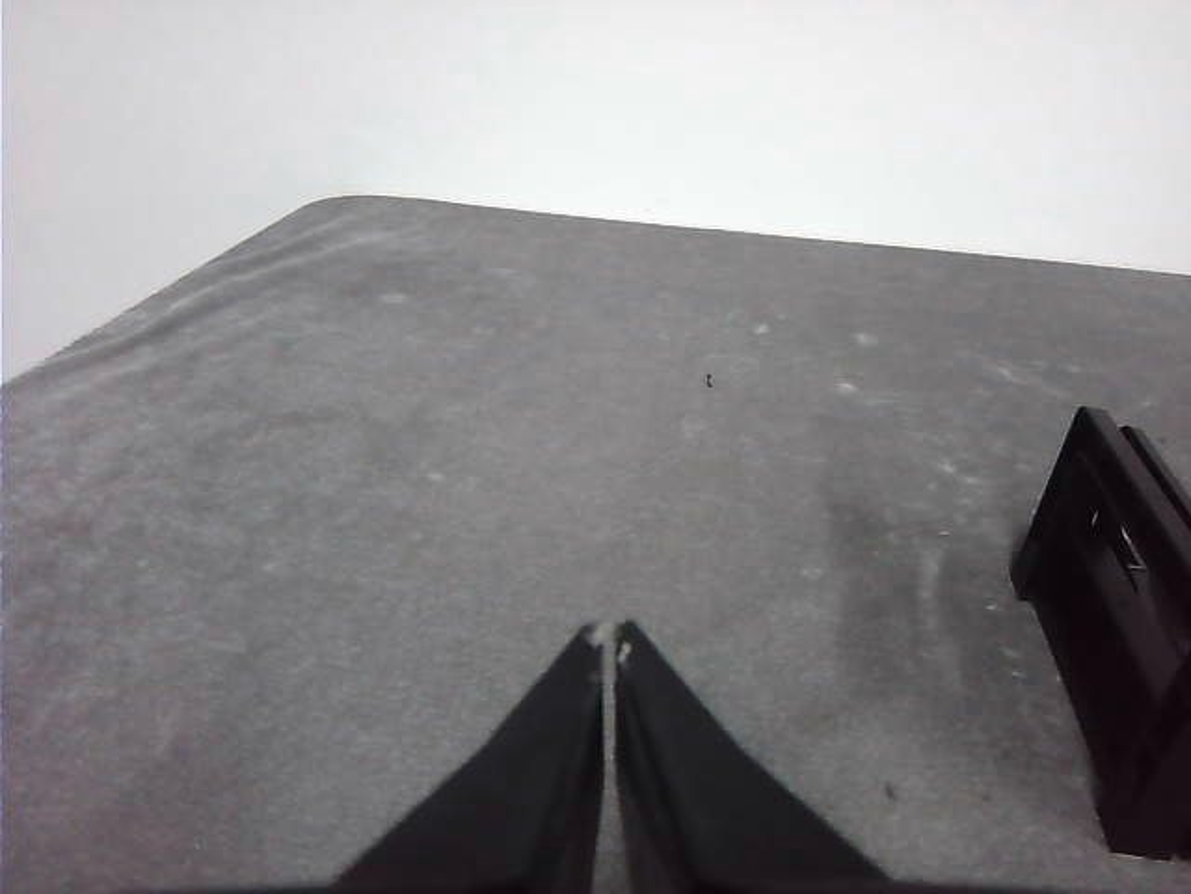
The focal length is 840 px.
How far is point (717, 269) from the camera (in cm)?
64.2
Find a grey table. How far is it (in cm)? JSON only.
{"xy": [468, 429], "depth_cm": 41.8}
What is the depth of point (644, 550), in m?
0.343
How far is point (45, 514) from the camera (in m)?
0.345
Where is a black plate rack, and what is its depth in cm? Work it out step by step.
Pixel: (1117, 617)
Edges: (1100, 410), (1100, 826)
Apparent size = 826 − 410 = 416 px
Physical size ≈ 13.3 cm
Distance from the camera = focal length × physical size ÷ apparent size = 840 × 13.3 ÷ 416 = 26.9 cm
